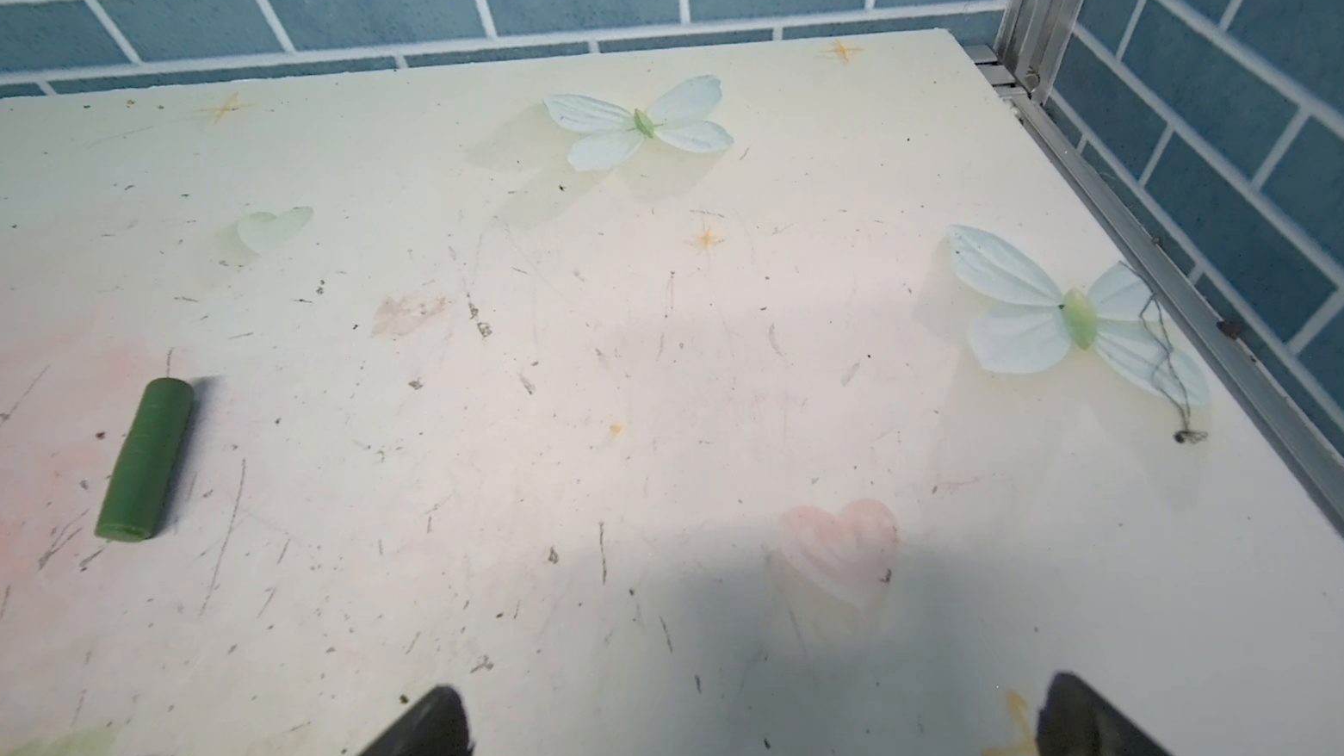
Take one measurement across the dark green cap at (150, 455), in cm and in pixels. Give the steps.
True size ≈ 5.8 cm
Edges: (124, 541), (174, 378)
Size in the image = √((174 − 124)² + (541 − 378)²) = 170 px
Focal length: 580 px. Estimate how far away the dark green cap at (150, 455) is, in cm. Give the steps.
Distance from the camera = focal length × true size / size in the image = 580 × 5.8 / 170 = 19.8 cm
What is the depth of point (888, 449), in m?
0.202
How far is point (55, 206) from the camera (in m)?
0.291
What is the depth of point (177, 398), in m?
0.207
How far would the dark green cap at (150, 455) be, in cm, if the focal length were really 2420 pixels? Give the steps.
Distance from the camera = focal length × true size / size in the image = 2420 × 5.8 / 170 = 82.6 cm
